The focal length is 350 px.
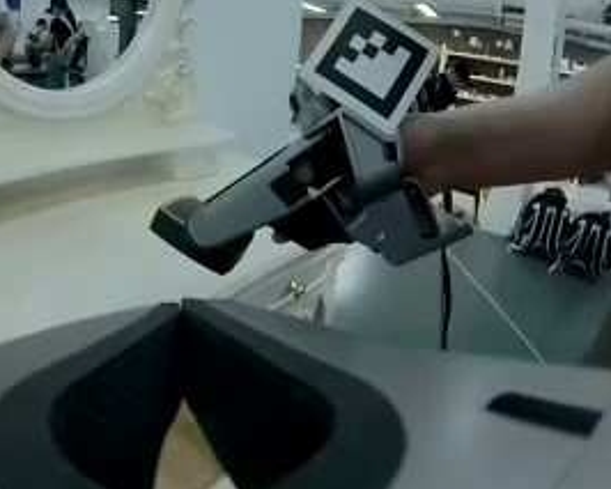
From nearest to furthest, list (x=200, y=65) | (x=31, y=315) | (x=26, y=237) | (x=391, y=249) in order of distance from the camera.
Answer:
1. (x=391, y=249)
2. (x=31, y=315)
3. (x=26, y=237)
4. (x=200, y=65)

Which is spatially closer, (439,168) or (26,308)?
(439,168)

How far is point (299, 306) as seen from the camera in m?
0.70

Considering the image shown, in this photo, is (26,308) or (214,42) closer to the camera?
(26,308)

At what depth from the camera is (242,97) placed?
938 millimetres

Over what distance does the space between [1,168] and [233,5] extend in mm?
710

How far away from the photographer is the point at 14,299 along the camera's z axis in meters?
0.31

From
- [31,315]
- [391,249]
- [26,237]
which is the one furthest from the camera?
[26,237]

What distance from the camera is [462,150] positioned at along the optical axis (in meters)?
0.24

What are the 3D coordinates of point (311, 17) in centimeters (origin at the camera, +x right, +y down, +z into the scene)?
(26.0, -293.6, 406.9)

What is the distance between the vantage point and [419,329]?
160.6cm

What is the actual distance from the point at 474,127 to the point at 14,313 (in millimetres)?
450

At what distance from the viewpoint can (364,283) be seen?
1843mm

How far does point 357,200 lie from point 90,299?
312 millimetres

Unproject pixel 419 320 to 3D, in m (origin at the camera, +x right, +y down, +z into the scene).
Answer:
(0.501, 0.339, 1.658)

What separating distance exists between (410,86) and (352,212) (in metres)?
0.09

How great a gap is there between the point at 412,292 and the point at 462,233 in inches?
65.46

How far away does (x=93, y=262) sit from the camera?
40.3cm

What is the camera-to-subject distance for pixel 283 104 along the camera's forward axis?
1.17 m

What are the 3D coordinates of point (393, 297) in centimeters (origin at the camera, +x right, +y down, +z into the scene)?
(41.7, 25.3, 177.9)

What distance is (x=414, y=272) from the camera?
2.01 m

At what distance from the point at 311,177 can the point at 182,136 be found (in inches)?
21.85

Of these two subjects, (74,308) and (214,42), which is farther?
(214,42)
